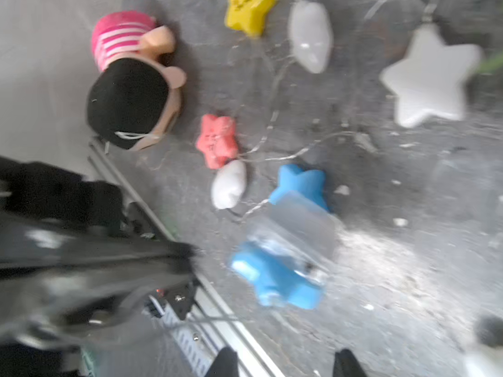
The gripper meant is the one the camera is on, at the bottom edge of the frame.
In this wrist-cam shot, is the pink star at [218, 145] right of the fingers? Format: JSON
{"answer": false}
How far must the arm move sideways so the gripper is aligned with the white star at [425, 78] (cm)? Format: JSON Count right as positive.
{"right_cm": 8.5}
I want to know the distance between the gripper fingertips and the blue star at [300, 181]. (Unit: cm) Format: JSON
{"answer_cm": 17.8}
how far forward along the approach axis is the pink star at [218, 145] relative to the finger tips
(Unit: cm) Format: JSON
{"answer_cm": 25.4}
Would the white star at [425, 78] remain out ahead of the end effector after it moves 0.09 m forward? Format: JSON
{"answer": true}
